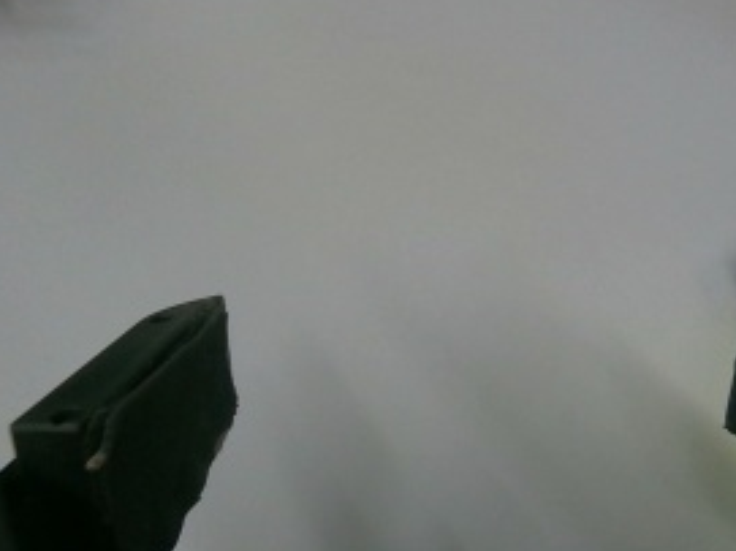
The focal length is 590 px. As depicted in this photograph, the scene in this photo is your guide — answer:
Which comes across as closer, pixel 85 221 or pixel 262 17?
pixel 85 221

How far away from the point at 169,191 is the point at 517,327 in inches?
5.44

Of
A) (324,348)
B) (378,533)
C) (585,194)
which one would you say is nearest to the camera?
(378,533)

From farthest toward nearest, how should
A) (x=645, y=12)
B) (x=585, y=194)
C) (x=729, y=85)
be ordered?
(x=645, y=12) → (x=729, y=85) → (x=585, y=194)

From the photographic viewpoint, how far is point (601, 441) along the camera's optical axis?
14.6 cm

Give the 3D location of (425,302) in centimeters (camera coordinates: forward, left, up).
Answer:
(18.1, -1.8, -0.8)

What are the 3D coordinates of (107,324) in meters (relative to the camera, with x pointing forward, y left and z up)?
(0.189, 0.080, -0.015)

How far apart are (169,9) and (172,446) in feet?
1.003

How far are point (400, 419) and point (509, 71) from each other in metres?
0.170

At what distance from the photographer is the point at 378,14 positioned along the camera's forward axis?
29.8 cm

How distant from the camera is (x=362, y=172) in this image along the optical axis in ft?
0.731

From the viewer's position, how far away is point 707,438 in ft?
0.468

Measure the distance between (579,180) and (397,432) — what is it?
0.115 metres

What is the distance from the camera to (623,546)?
0.129m

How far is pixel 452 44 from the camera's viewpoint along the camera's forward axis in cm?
27.4

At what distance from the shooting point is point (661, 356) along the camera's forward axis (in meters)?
0.159

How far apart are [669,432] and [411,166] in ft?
0.420

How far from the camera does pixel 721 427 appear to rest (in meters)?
0.144

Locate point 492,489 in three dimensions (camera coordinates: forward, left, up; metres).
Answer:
(0.142, -0.031, -0.053)

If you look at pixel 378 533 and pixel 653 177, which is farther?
pixel 653 177

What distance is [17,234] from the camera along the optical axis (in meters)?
0.221

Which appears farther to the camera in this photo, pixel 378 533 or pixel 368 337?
pixel 368 337

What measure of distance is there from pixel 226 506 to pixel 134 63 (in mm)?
223
